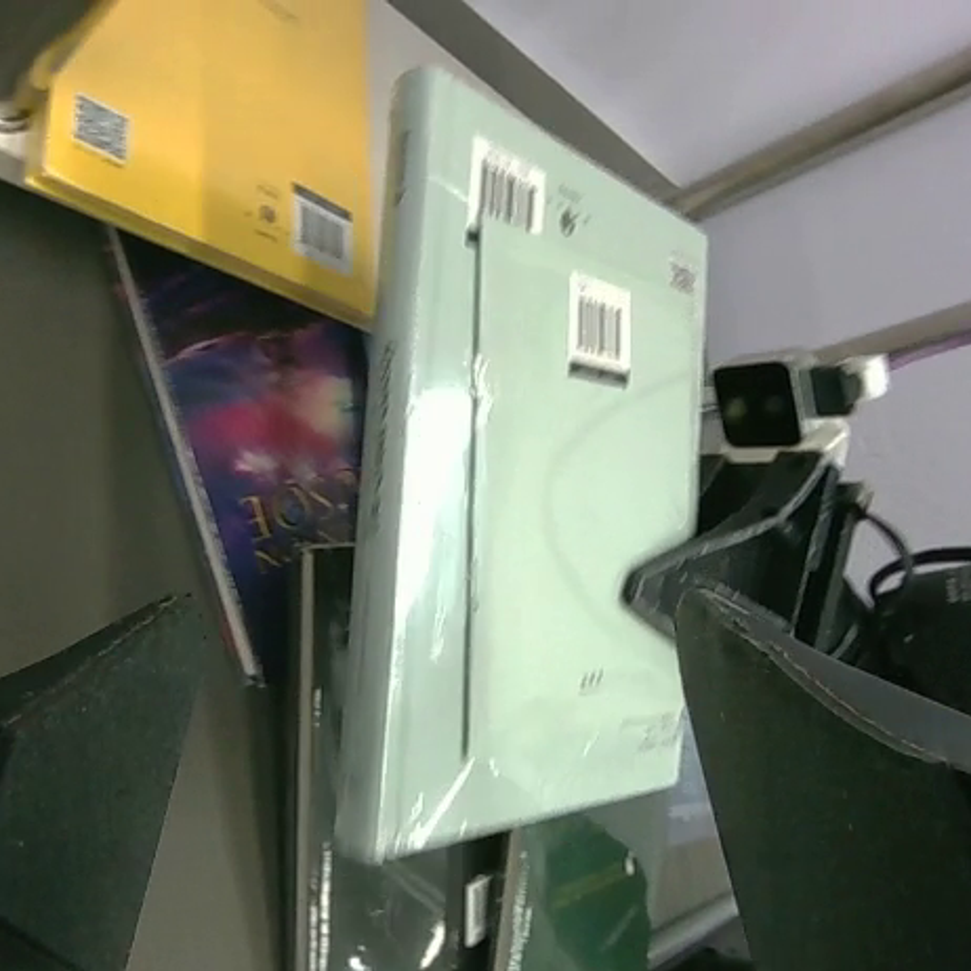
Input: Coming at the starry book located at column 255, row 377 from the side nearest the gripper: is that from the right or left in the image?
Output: right
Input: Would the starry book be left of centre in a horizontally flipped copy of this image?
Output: no
